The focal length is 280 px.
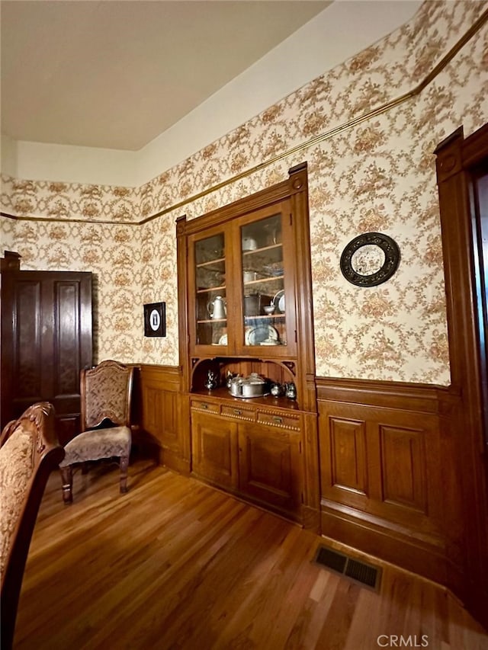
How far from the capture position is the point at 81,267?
3.10 meters

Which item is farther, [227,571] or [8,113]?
[8,113]

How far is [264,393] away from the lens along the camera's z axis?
230cm

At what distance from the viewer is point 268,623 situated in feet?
4.18

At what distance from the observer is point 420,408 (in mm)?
1509

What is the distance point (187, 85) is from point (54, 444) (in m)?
2.92

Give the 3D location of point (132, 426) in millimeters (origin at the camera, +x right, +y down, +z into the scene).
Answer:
(-1214, 1102, 2996)

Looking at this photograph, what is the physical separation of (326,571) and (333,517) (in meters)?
0.30

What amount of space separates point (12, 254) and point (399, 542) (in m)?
4.06

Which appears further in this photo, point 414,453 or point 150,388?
point 150,388

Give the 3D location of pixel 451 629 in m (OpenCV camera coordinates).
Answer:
(0.93, 1.36, 1.23)

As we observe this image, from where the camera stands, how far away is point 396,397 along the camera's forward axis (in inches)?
61.7

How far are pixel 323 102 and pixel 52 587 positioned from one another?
334 cm

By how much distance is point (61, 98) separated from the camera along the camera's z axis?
2539 mm

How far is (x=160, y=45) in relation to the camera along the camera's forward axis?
2066mm

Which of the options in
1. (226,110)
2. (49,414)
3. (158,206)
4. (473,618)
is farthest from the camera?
(158,206)

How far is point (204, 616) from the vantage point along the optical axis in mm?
1316

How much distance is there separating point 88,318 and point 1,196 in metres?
1.53

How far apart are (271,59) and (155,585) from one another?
3.58 meters

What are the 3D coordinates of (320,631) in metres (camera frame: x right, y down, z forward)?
(0.34, 1.37, 1.24)

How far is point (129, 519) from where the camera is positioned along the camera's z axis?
2.02 metres

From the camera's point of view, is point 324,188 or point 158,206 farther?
point 158,206

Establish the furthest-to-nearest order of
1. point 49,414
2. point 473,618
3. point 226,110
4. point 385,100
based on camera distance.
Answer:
point 226,110
point 385,100
point 473,618
point 49,414
